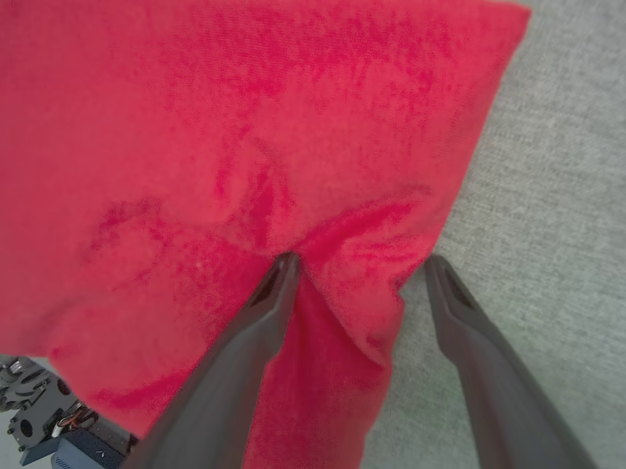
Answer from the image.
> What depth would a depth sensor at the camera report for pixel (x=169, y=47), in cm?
10.9 centimetres.
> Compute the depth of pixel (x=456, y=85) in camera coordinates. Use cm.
8.1 centimetres.
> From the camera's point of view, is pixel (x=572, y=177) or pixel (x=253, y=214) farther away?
Pixel (x=253, y=214).
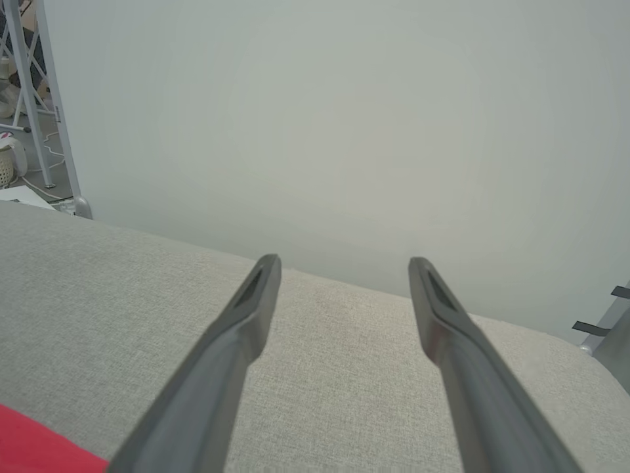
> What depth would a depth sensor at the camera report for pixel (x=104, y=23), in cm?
56.1 centimetres.
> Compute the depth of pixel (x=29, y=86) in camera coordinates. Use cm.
114.4 centimetres.
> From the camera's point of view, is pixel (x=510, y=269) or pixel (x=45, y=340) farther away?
Pixel (x=510, y=269).
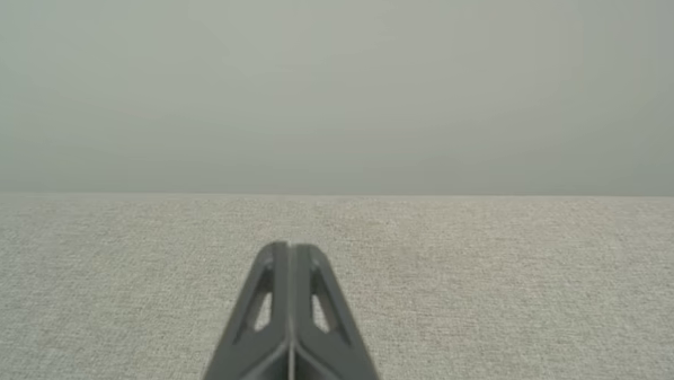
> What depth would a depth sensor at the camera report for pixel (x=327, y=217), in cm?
38.2 centimetres.
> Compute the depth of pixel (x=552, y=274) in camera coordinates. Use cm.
33.7 centimetres.
